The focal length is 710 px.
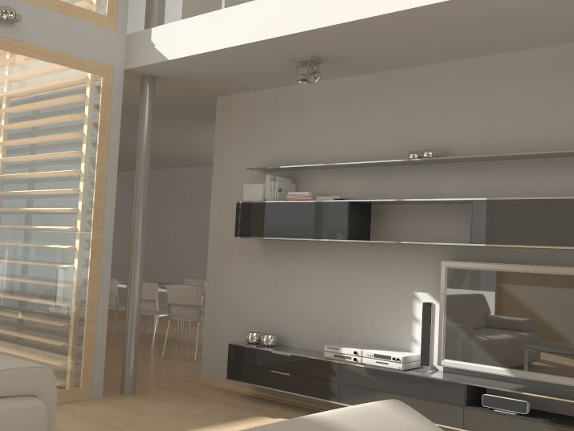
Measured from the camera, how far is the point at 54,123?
18.0ft

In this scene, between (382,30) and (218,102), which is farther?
(218,102)

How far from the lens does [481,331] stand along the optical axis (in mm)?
4770

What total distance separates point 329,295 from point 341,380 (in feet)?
2.52

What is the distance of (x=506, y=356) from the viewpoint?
4640 mm

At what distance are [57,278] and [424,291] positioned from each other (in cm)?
279

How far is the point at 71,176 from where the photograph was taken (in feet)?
18.4

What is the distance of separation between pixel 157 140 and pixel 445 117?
5.47m

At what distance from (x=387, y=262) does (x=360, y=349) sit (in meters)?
0.69

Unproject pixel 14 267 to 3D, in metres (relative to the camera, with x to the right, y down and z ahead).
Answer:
(-1.99, 0.38, 5.26)

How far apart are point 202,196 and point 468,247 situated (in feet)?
26.5

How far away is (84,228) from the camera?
5.70 m

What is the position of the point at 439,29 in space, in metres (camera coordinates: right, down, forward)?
(0.97, -1.18, 4.47)

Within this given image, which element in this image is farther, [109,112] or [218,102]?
[218,102]

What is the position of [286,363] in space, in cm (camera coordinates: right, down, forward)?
(-1, 117, 561)

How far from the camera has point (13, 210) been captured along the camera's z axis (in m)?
5.25

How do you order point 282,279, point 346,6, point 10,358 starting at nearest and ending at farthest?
point 10,358
point 346,6
point 282,279

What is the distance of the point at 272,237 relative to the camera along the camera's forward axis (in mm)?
5805

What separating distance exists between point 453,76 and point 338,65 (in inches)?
34.8

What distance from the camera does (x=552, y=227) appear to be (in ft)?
14.1

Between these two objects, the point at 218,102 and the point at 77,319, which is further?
the point at 218,102

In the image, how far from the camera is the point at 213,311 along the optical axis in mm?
6633

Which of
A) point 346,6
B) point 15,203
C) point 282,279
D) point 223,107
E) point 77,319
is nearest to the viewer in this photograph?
point 346,6
